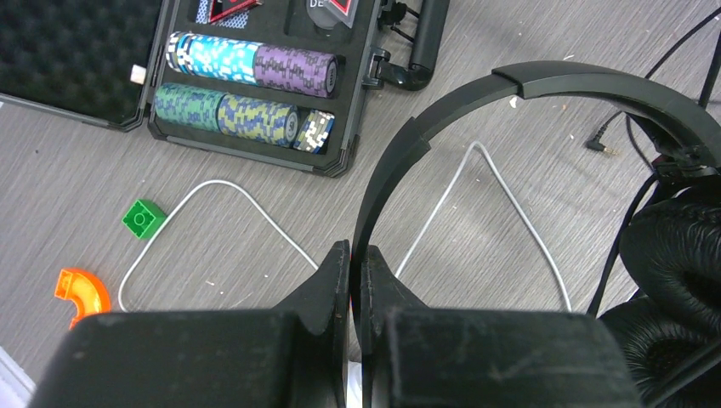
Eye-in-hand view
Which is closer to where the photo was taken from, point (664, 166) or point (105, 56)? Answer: point (664, 166)
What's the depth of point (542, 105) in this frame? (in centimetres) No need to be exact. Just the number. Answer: 35
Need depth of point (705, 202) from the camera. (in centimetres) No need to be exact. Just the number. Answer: 12
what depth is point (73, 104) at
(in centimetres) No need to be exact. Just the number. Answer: 35
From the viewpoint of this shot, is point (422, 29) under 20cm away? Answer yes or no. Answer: no
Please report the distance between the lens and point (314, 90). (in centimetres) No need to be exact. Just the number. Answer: 33
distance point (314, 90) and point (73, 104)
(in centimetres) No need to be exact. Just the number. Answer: 23
